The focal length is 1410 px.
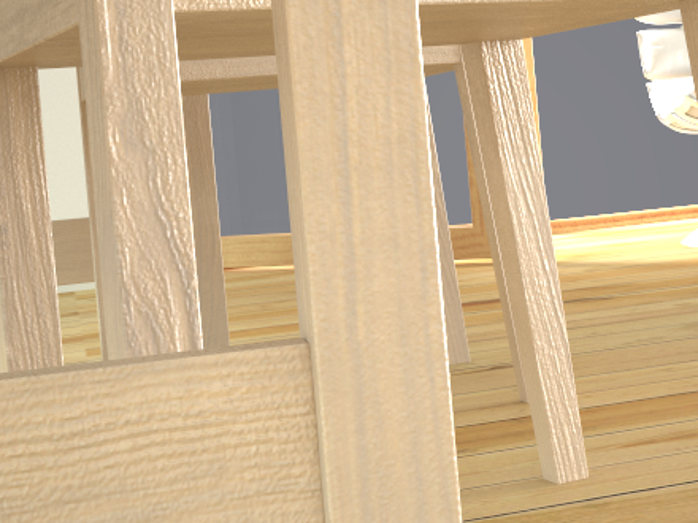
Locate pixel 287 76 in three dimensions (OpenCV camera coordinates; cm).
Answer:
(-2, -8, 57)

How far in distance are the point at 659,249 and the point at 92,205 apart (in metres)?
1.71

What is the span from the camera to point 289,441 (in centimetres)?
59

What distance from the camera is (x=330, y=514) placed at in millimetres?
575

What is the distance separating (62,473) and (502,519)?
0.63m

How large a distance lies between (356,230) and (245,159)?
9.79 feet

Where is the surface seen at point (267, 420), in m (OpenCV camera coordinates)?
(-0.03, 0.06, 0.59)

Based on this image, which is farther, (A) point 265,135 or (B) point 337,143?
(A) point 265,135

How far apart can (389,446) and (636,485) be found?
0.67 m

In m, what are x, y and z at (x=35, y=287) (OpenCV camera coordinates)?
(-0.23, 0.02, 1.06)

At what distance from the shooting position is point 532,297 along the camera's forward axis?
121 cm

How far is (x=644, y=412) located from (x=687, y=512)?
380 millimetres

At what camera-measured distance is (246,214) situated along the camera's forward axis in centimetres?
355

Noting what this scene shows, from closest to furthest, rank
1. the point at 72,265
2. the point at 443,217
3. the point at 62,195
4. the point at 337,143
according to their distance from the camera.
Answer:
the point at 337,143 → the point at 443,217 → the point at 72,265 → the point at 62,195

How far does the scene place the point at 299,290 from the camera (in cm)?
61

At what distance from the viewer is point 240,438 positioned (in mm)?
584

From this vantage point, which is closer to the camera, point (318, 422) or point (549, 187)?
point (318, 422)

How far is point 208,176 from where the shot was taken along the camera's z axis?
6.72ft

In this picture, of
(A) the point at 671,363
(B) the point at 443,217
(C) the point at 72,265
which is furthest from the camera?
(C) the point at 72,265

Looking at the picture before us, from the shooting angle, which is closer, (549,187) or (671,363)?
(671,363)

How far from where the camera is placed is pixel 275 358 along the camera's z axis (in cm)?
58

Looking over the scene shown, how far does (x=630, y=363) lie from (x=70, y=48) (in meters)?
1.05

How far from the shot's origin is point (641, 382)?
5.39ft
